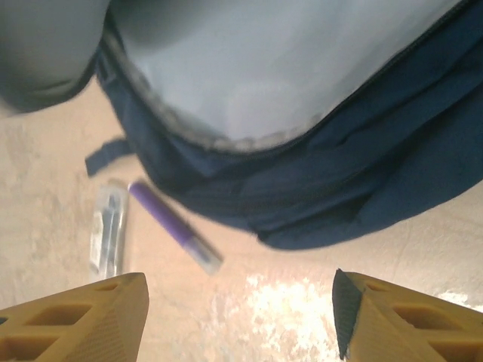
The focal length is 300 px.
| the pen at 170,226 forward separation from fingertips along the gripper's pointing direction | 16.3 centimeters |
